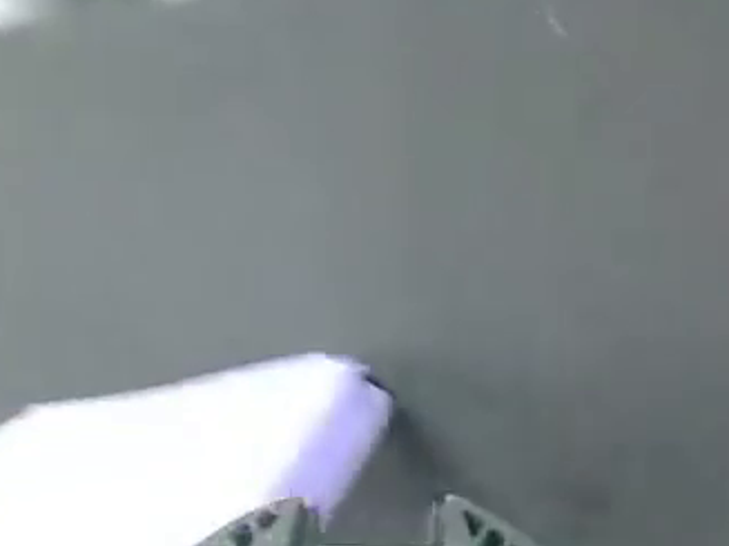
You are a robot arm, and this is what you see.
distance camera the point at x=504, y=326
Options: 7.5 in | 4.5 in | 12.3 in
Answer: 12.3 in
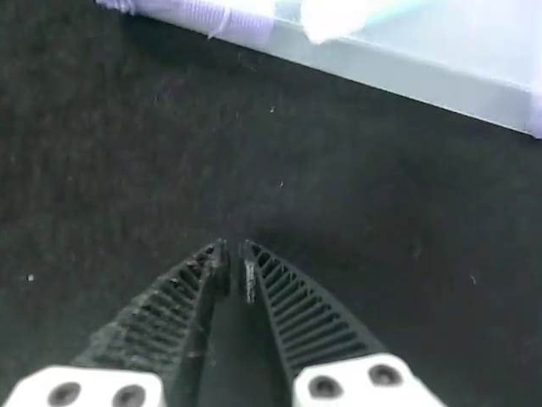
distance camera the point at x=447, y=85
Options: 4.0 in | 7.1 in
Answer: 7.1 in
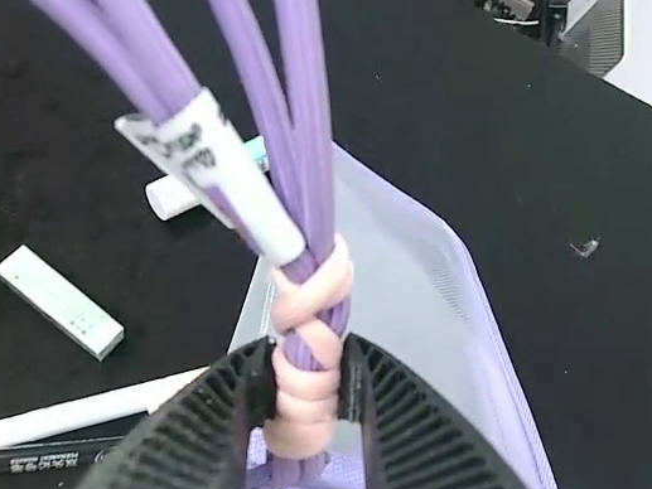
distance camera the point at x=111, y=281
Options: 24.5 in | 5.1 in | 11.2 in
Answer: 11.2 in
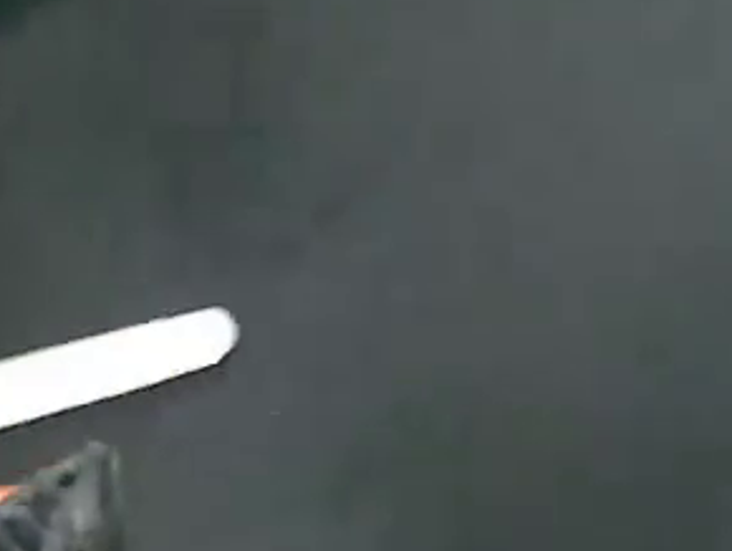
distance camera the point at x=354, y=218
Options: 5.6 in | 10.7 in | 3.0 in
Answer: 10.7 in
